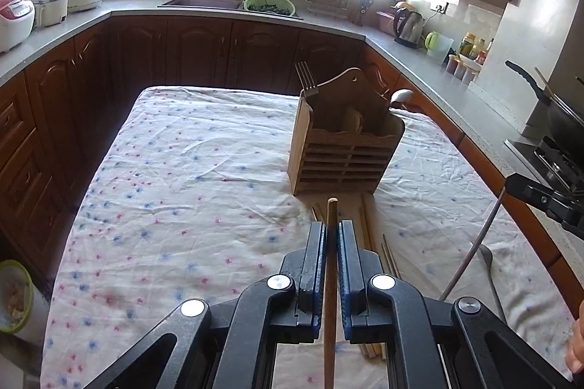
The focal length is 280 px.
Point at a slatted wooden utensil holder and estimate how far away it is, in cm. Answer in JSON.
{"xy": [333, 156], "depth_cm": 39.6}
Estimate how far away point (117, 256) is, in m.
0.247
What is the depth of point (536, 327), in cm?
29.3
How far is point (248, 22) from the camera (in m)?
1.264
